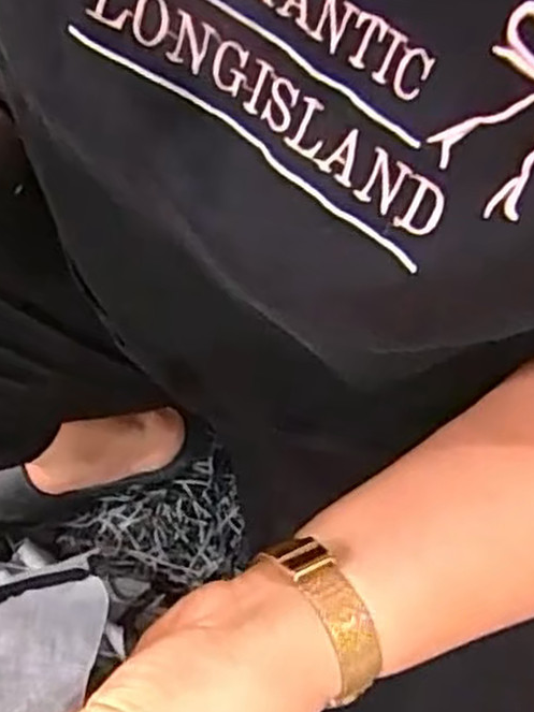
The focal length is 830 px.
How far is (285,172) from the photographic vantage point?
0.25 meters

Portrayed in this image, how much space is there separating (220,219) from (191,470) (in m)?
0.51

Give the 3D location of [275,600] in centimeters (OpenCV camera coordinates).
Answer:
(0.3, 8.0, 26.8)

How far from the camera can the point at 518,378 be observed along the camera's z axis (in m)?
0.31

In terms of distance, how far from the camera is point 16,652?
0.930 ft

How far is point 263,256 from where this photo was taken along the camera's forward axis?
0.27 metres

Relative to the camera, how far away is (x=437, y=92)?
21.7cm

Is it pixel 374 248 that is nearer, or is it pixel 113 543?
pixel 374 248

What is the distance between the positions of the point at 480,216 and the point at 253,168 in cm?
7.2

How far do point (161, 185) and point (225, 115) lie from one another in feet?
0.10

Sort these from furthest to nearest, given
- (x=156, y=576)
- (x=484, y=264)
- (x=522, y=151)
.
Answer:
(x=156, y=576), (x=484, y=264), (x=522, y=151)

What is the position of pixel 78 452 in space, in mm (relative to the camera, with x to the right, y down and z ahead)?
(-146, 76, 636)

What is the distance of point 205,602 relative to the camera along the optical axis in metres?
0.28

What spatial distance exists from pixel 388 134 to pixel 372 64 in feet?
0.06

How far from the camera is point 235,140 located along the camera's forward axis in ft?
0.84

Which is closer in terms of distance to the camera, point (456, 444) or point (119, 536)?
point (456, 444)

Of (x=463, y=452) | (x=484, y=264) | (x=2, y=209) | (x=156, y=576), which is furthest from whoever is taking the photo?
(x=156, y=576)

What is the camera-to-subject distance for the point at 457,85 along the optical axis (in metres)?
0.21

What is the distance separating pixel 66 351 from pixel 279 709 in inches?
10.44

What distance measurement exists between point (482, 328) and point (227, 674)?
131mm

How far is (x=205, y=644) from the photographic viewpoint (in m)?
0.25

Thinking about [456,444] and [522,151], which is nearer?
[522,151]

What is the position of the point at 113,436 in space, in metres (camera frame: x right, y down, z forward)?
(-0.123, 0.065, 0.654)
